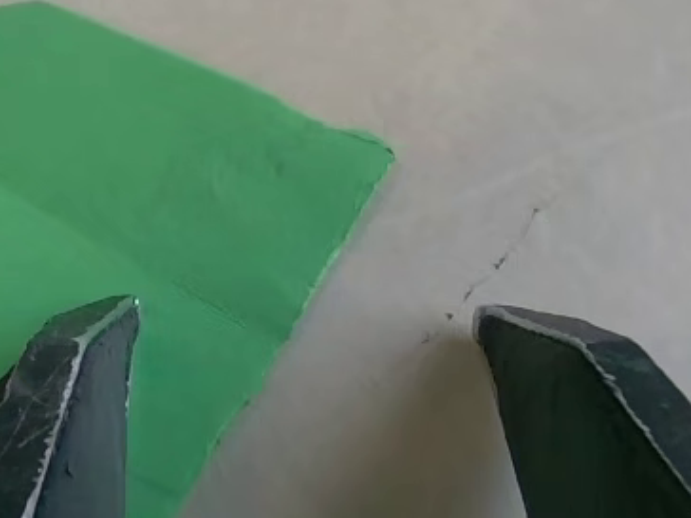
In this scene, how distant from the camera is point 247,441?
10.0cm

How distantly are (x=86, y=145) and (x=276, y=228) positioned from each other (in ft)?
0.115

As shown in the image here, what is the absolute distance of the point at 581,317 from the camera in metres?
0.112

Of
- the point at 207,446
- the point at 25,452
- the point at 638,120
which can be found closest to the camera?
the point at 25,452

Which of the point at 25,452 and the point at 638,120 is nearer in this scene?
the point at 25,452

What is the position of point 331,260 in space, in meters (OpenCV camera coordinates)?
(-0.002, 0.000, 0.113)

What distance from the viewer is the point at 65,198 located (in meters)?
0.115

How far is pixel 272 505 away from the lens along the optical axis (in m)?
0.096

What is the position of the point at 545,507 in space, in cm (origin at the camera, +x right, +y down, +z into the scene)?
(2.3, 2.9, 9.1)

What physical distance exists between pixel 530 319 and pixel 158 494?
0.176 ft

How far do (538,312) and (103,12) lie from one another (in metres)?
0.091

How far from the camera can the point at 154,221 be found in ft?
0.376

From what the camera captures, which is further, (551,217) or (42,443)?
(551,217)

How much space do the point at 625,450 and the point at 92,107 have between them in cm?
9.5

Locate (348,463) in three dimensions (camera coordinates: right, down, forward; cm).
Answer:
(0.0, 2.7, 10.0)

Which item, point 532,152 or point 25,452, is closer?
point 25,452

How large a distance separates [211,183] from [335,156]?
20 millimetres

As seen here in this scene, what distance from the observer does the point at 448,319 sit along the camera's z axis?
0.363ft

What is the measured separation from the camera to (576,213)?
0.120m

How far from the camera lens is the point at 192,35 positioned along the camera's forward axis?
0.129 meters

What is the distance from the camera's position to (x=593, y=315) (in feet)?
0.368

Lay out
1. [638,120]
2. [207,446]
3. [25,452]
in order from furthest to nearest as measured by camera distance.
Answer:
[638,120] → [207,446] → [25,452]
